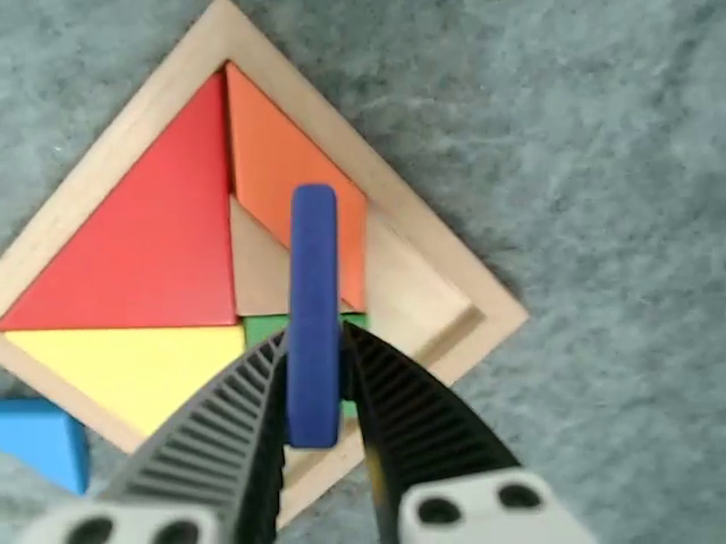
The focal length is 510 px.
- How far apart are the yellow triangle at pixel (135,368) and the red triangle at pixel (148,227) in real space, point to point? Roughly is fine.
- 0.04 m
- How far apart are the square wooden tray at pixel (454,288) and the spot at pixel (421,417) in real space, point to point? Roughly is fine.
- 0.06 m
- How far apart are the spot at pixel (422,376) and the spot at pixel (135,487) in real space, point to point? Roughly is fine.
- 0.05 m
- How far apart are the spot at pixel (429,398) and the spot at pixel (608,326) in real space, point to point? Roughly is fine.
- 0.09 m
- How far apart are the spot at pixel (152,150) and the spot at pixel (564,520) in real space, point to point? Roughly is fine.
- 0.12 m
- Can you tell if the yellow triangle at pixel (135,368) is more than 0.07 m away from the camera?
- yes
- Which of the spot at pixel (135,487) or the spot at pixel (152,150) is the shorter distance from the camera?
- the spot at pixel (135,487)
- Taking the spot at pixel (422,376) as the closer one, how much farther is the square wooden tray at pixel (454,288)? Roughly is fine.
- 0.04 m
